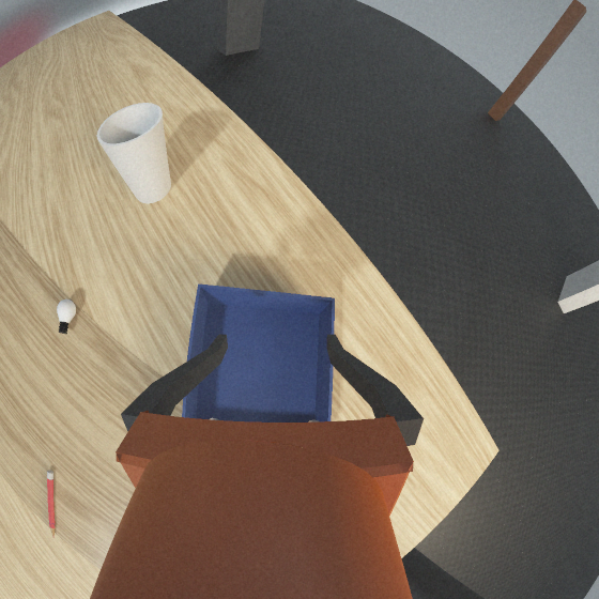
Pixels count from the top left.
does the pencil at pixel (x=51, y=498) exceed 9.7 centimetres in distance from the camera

yep

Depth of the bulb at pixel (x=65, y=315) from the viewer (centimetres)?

22.9 centimetres

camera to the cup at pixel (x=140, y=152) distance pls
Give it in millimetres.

220 millimetres

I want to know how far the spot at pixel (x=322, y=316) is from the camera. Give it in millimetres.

279 millimetres

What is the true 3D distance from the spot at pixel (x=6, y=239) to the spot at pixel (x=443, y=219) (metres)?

1.529 metres

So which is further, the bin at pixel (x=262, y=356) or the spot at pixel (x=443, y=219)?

the spot at pixel (x=443, y=219)

